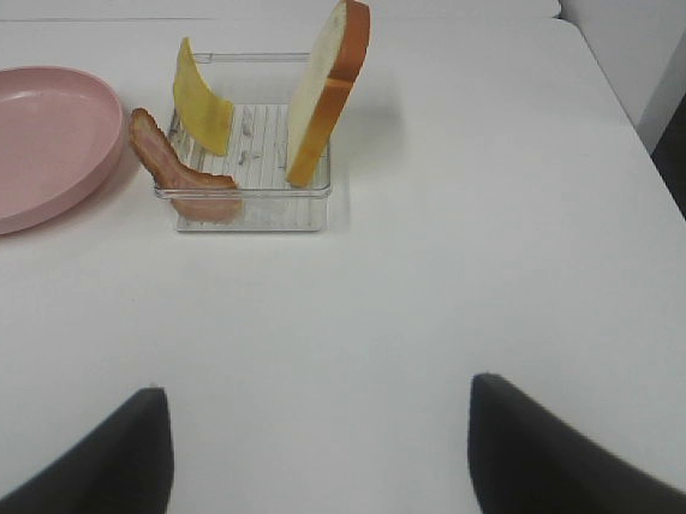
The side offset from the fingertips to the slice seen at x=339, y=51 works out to 2.5 centimetres to the right.
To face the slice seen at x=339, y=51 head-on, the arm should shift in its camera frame up.
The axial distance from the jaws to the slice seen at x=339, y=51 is 32.4 centimetres.
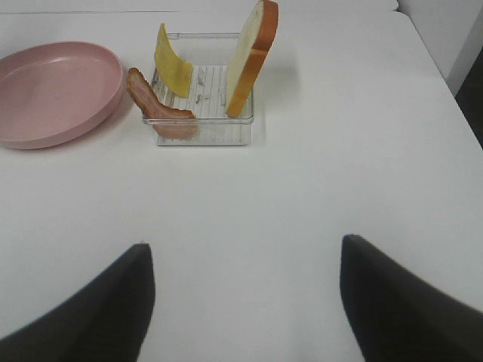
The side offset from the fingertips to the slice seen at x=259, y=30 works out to 2.5 centimetres to the right.
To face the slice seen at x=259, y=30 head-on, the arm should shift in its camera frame up.
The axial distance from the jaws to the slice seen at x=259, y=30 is 32.4 centimetres.
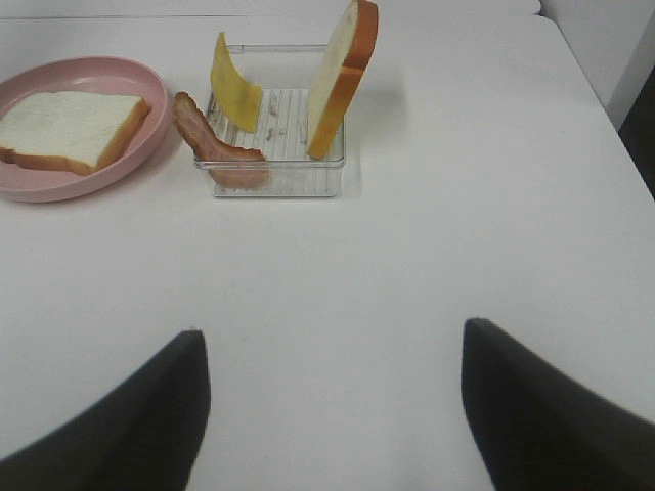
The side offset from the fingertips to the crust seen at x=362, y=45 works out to 3.3 centimetres to the right.
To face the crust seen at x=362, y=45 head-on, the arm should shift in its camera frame up.
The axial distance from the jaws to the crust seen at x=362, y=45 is 31.9 centimetres.
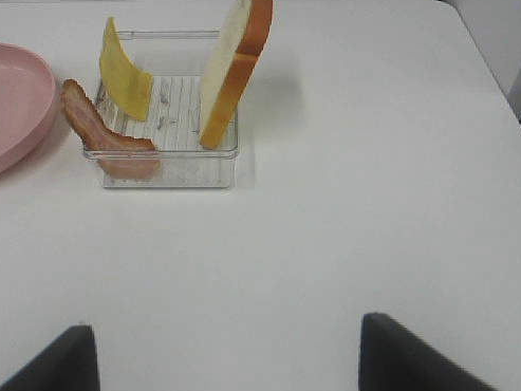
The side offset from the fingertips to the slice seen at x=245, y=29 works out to 2.5 centimetres to the right.
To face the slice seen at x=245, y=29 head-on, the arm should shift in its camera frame up.
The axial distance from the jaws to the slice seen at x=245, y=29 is 32.4 centimetres.
